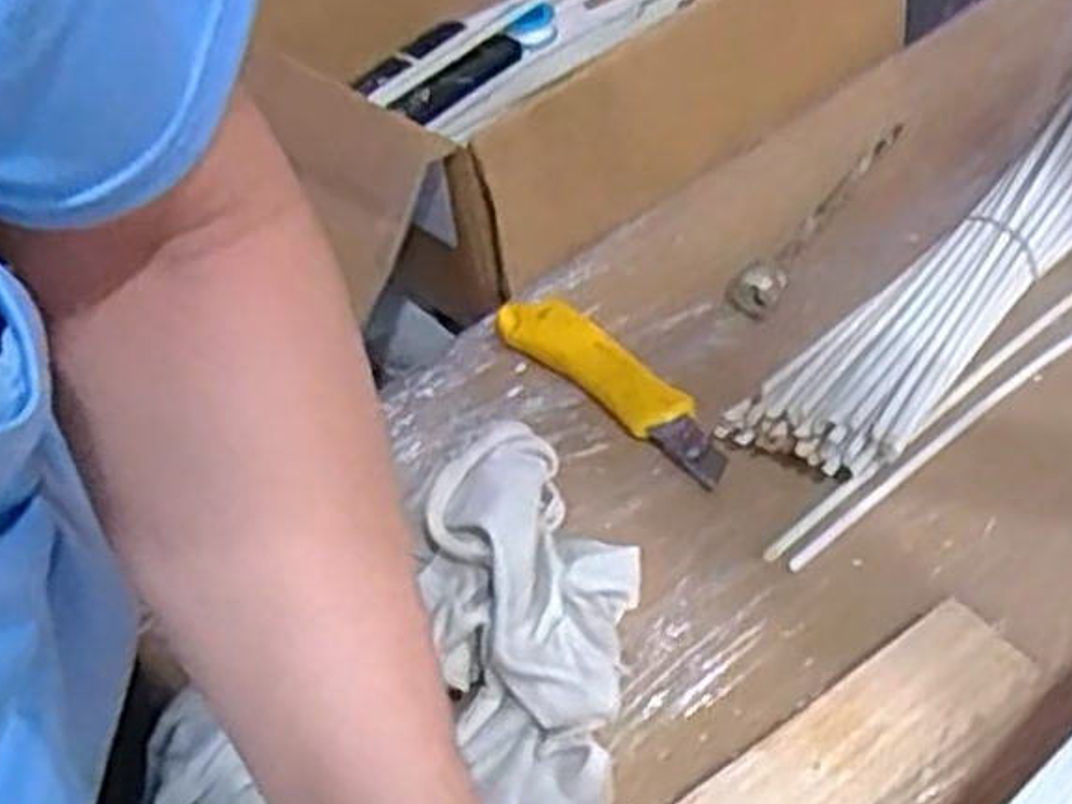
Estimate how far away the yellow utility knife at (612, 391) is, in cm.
66.4
